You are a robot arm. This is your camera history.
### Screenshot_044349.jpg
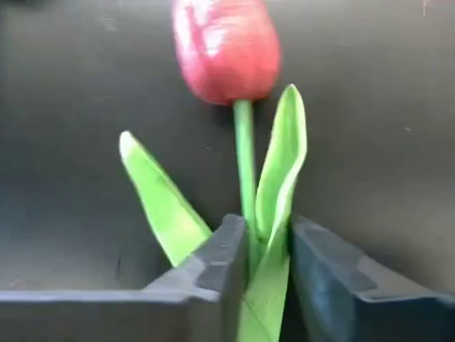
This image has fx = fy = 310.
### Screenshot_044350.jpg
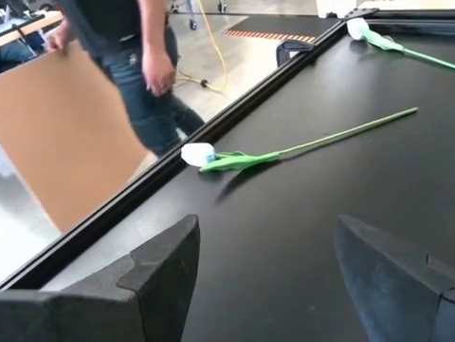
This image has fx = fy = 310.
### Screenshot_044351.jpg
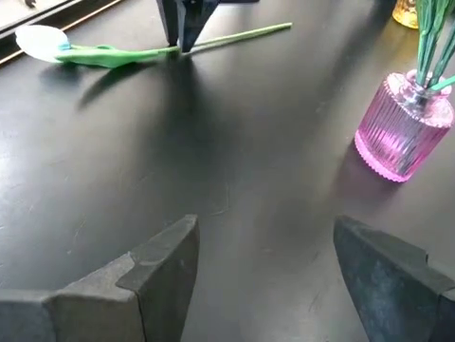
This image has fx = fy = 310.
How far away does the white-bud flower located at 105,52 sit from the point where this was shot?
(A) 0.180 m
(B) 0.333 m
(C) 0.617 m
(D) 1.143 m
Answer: (B) 0.333 m
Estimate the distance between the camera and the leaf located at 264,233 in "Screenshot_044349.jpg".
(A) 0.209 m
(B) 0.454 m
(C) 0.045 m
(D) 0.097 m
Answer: (D) 0.097 m
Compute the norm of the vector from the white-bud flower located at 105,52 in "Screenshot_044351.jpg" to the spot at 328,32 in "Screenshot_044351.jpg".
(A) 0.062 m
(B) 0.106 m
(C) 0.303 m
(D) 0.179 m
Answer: (C) 0.303 m
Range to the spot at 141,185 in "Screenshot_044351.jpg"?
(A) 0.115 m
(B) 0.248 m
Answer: (B) 0.248 m
